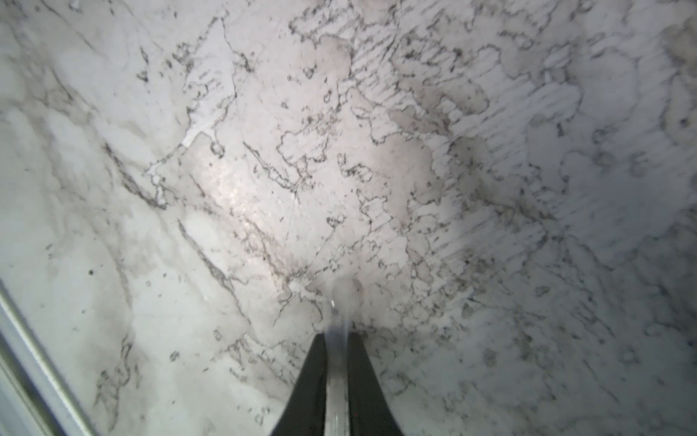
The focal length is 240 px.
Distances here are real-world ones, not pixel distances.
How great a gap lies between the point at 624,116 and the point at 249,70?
13.6 cm

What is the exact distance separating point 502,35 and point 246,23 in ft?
0.303

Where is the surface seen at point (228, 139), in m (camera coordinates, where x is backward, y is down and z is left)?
(-0.093, -0.025, 0.042)

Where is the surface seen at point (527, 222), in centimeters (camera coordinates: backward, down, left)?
(-9.0, 0.5, -7.0)

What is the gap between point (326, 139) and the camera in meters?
0.092

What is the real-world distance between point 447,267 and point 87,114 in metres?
0.151

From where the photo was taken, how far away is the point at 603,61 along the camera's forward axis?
8.5cm

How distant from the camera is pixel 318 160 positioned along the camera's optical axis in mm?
92

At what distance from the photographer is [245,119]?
92 mm

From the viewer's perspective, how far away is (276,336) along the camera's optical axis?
98 mm

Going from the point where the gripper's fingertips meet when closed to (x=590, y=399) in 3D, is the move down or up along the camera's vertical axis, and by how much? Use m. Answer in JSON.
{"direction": "down", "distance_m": 0.018}

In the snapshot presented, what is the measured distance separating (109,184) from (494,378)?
0.168m

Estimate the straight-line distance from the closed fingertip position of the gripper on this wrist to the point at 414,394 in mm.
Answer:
37

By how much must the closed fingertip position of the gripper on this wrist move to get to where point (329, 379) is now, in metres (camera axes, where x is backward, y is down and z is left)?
(-0.004, 0.014, 0.002)

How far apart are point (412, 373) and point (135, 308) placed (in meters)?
0.115

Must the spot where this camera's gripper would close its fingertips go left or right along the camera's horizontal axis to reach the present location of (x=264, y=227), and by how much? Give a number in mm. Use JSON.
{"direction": "left", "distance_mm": 28}

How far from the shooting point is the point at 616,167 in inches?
3.44

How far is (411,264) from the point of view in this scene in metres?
0.094

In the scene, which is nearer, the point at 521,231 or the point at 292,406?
the point at 292,406

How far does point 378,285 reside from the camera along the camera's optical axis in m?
0.095

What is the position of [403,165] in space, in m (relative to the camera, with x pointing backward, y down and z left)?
(-0.091, -0.015, -0.024)

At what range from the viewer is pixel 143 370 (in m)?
0.103

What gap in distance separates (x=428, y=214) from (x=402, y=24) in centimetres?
6.5

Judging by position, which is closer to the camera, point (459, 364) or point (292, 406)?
point (292, 406)

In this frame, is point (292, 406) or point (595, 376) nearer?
point (292, 406)
